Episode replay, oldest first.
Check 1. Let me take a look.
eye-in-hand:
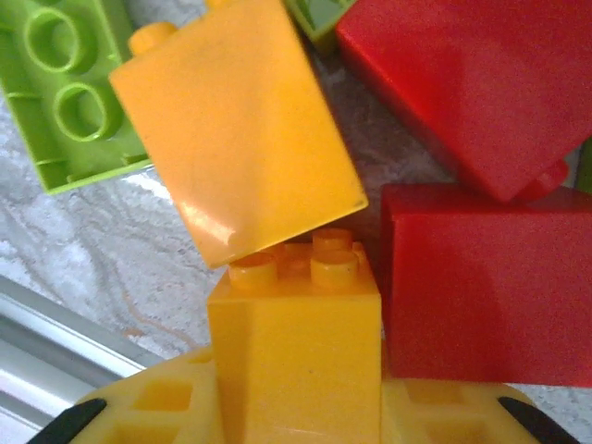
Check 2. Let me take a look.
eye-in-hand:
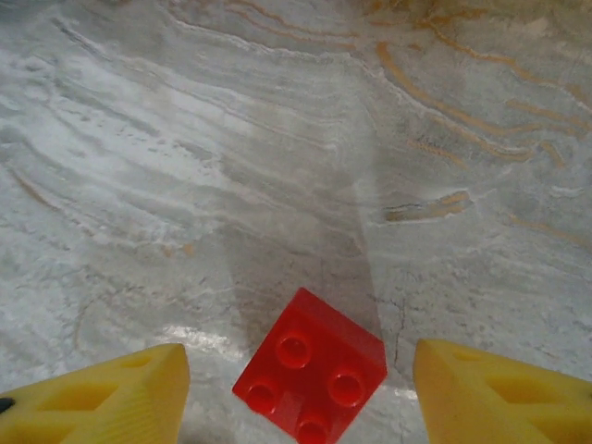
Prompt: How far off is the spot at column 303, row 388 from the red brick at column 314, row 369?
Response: 0.006 m

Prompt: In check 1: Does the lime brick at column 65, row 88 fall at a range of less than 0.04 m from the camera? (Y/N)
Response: N

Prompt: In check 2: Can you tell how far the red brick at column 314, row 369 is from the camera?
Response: 0.093 m

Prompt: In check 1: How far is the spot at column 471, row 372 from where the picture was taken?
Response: 0.064 m

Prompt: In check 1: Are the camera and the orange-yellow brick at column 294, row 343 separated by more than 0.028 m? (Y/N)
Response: Y

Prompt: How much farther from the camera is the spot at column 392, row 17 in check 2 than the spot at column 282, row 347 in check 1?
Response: 0.038 m

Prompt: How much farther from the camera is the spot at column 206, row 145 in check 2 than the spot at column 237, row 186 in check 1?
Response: 0.055 m

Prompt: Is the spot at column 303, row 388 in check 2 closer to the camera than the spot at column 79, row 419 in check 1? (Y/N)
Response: N

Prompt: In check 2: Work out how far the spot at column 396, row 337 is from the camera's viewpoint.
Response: 0.110 m

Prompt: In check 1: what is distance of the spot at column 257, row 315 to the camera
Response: 0.065 m

